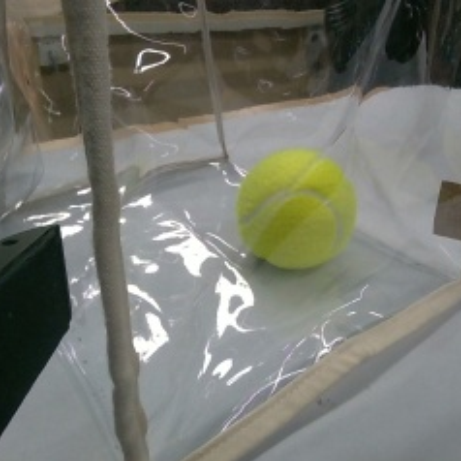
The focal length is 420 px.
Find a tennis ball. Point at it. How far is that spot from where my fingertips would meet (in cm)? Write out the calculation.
Where the fingertips would meet: at (268, 240), depth ~ 11.2 cm
Tennis ball: at (297, 196), depth ~ 22.0 cm
Ahead = object depth - fingertip depth = 22.0 - 11.2 = 10.8 cm
Right of the fingertips ~ 2.5 cm
Down from the fingertips ~ -2.1 cm
Distance = sqrt(ahead**2 + right**2 + down**2) = sqrt(10.8**2 + 2.5**2 + (-2.1)**2) = 11.3 cm
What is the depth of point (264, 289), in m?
0.237
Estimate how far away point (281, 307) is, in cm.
22.4
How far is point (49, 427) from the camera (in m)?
0.169
